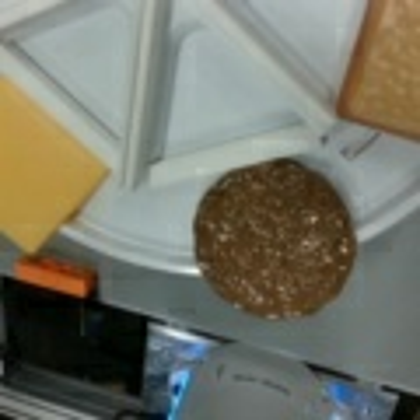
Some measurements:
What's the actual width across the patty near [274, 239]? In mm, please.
approx. 70 millimeters
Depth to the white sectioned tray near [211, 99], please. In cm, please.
approx. 22.1 centimeters
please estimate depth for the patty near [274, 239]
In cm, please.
approx. 23.2 centimeters
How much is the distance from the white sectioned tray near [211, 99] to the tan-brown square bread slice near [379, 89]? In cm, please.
approx. 6.9 centimeters
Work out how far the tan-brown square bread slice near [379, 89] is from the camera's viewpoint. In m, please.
approx. 0.188 meters
